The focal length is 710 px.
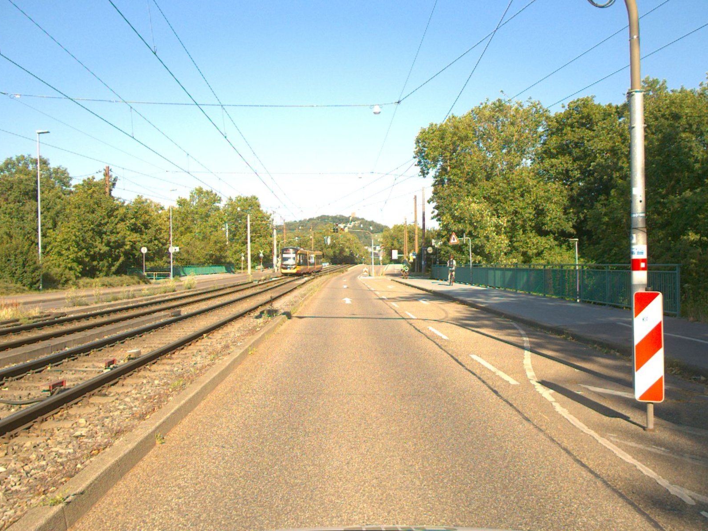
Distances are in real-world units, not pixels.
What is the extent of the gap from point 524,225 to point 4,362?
60366 millimetres

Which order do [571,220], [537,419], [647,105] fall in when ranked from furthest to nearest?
[571,220] > [647,105] > [537,419]

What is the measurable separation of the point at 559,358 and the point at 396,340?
378cm

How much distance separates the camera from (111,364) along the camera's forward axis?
10670 millimetres

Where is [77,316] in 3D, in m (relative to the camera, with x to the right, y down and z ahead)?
(-9.01, 1.57, 23.39)

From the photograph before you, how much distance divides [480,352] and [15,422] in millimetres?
8398

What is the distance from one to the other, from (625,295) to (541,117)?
52.0 metres

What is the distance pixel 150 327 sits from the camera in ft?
55.6

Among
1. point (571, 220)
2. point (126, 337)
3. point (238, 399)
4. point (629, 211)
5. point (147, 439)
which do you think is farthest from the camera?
point (571, 220)

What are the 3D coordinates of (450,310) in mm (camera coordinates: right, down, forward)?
(3429, 1530, 25283)

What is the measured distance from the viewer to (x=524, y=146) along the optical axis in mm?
69091

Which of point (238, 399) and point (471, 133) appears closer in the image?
point (238, 399)

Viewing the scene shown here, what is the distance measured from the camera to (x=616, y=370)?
432 inches

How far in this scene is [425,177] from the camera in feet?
255

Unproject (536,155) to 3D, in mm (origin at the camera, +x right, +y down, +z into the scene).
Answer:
(18101, -10336, 70515)

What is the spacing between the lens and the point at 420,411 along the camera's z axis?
762cm

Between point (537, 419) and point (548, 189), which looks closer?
point (537, 419)

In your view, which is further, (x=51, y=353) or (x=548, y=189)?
(x=548, y=189)

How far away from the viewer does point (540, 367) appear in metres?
11.1

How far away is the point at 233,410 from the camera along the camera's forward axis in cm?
761

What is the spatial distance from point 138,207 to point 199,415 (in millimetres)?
70845

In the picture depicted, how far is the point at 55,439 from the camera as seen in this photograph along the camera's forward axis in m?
6.44

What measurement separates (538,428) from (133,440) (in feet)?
12.3
